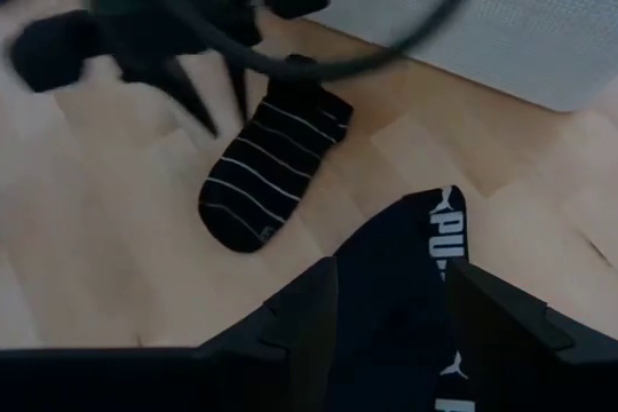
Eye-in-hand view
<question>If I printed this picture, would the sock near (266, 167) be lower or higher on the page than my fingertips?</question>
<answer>Higher</answer>
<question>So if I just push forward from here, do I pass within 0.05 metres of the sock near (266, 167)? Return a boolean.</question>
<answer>False</answer>
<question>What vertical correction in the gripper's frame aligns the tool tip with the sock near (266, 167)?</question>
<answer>Down: 0.020 metres</answer>
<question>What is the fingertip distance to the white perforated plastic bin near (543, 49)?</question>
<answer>Approx. 0.236 metres</answer>
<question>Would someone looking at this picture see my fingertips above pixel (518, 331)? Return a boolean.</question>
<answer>True</answer>
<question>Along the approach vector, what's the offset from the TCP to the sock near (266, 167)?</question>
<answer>Approx. 0.201 metres</answer>
